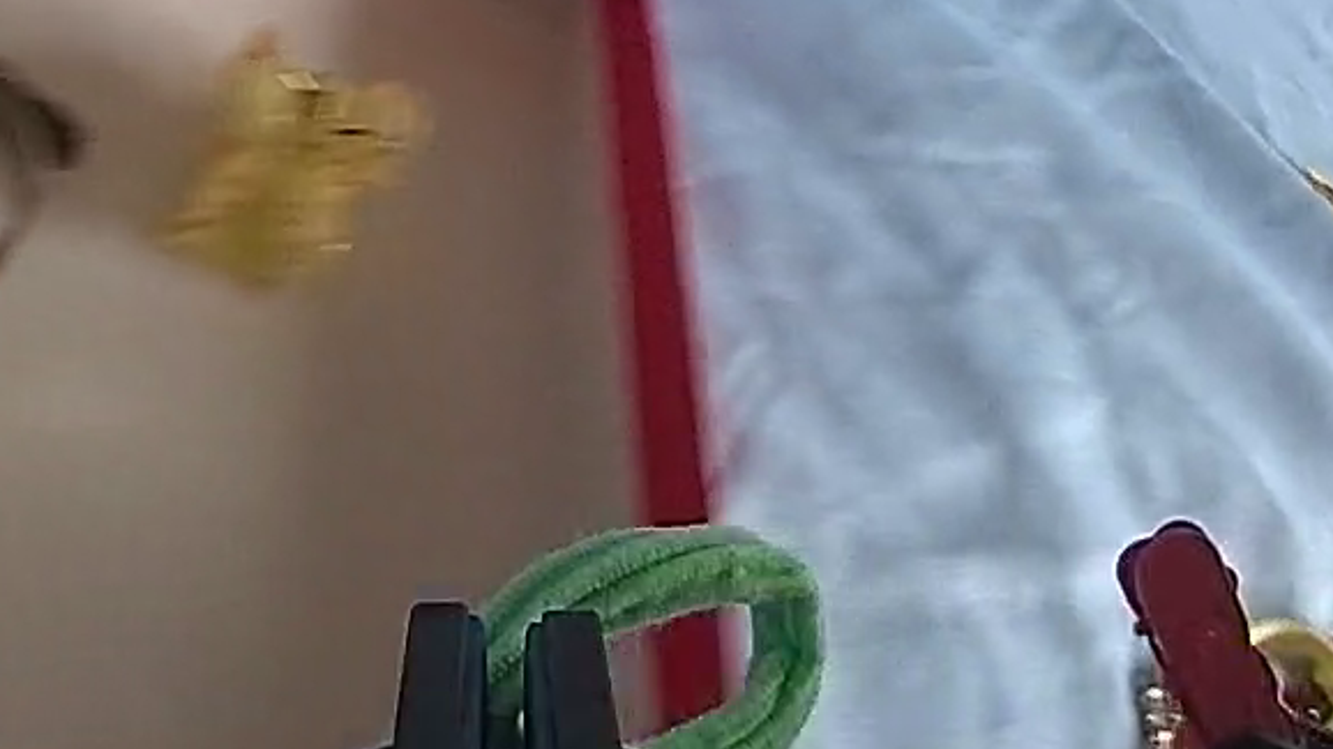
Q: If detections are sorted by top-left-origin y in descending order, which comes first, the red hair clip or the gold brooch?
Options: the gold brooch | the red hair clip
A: the red hair clip
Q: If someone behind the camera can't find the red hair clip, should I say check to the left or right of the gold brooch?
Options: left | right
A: right
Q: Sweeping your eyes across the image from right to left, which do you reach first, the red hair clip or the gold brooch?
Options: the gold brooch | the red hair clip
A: the red hair clip
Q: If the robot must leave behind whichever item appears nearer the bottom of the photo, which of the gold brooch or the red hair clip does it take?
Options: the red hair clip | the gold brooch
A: the gold brooch
